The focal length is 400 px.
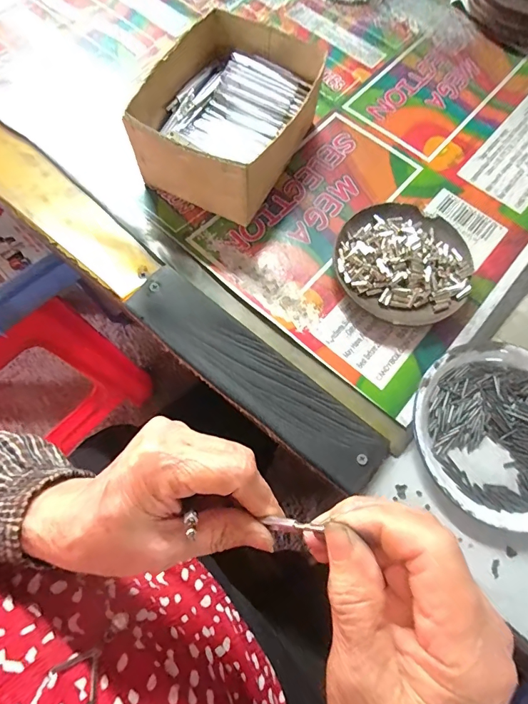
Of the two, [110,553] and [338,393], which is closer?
[110,553]

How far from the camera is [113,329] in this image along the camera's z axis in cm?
103.2

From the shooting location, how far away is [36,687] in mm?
192

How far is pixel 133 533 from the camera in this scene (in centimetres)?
18.5

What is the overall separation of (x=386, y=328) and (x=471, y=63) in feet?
1.14

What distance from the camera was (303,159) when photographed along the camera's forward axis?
39.1cm

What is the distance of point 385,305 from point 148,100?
0.26 m

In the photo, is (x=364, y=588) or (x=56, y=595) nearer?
(x=364, y=588)

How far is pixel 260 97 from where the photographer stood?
37.0cm

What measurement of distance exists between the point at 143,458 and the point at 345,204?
11.81 inches

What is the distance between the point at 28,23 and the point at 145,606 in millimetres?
600

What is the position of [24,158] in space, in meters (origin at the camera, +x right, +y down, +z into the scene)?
(-0.222, -0.180, 0.376)

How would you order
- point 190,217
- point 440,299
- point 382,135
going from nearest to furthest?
point 440,299 < point 190,217 < point 382,135

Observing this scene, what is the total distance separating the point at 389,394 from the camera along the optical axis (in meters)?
0.31

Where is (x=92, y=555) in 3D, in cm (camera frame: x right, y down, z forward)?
(-8.1, 9.6, 19.0)

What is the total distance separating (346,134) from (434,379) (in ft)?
0.86

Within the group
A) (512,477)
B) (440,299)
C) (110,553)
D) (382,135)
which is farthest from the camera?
(382,135)

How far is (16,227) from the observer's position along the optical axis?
53.3 centimetres

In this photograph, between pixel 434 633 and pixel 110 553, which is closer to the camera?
pixel 434 633

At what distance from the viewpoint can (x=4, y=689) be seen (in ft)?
0.61

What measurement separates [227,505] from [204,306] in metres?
0.17

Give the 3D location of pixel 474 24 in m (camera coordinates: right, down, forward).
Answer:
(0.246, -0.382, 0.475)

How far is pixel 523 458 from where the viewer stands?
0.30 metres
